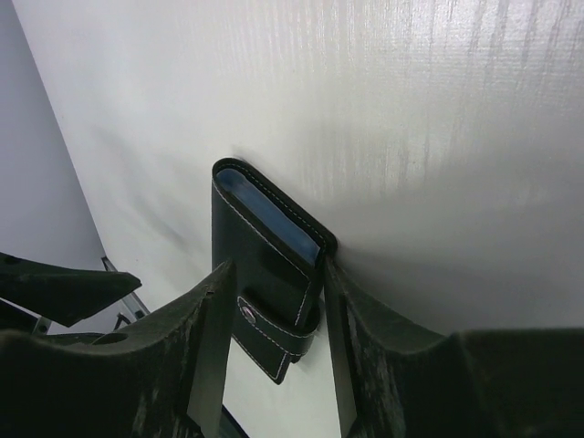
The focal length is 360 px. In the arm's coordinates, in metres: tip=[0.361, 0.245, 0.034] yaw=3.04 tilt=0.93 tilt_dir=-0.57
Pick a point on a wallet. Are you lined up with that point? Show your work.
Wallet: pixel (278, 246)
Spot straight below the gripper: (279, 268)
Offset right in the image ≈ 0.002 m
Offset up in the image ≈ 0.012 m
Image right, in the arm's axes = (cos(yaw), sin(yaw)) = (cos(3.04), sin(3.04)) = (-0.995, 0.101)
Image up, in the arm's axes = (-sin(yaw), cos(yaw)) = (-0.101, -0.995)
Move = offset right · image right + offset up · image up = 0.002 · (-0.995, 0.101) + 0.012 · (-0.101, -0.995) = (-0.003, -0.012) m
Goal = tip + move = (0.361, 0.245) + (-0.003, -0.012) = (0.358, 0.233) m
Length of the move = √((-0.003)² + (-0.012)²) = 0.012 m
Lined up (within 0.02 m)? 0.012 < 0.02, so yes
